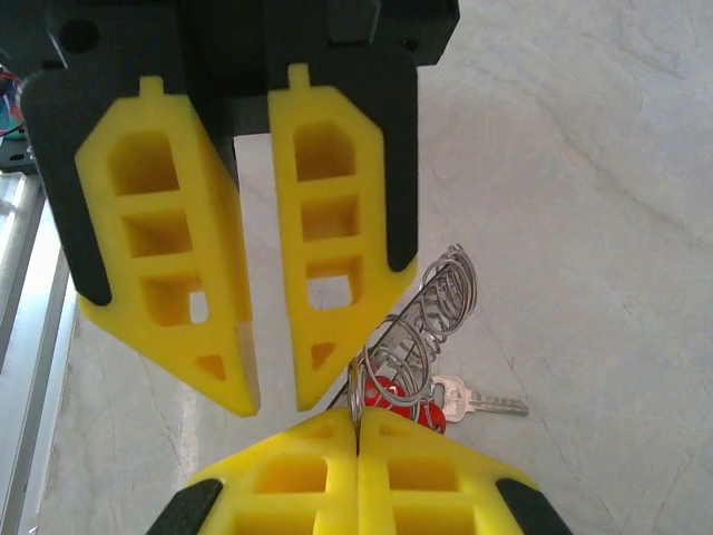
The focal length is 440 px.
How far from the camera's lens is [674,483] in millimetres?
210

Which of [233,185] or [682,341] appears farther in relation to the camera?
[682,341]

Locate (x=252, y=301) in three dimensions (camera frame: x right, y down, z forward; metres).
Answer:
(-0.061, 0.020, 0.271)

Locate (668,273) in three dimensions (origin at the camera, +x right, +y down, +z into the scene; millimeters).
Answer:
(194, 3, 264)

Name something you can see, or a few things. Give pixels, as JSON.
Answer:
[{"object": "keyring", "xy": [428, 318]}]

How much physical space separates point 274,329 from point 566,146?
24.7 centimetres

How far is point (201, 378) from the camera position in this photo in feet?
0.270

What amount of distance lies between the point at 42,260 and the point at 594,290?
0.358 m

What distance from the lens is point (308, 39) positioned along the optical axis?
71 millimetres

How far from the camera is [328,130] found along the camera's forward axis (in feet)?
0.250

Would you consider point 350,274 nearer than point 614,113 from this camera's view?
Yes

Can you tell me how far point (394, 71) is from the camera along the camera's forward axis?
74 mm

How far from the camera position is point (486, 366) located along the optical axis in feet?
0.797

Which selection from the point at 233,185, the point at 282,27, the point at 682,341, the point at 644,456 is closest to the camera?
the point at 282,27

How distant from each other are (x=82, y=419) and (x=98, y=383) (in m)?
0.020

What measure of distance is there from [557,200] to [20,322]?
0.358m

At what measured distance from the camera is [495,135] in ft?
1.079

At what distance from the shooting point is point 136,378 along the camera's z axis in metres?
0.250
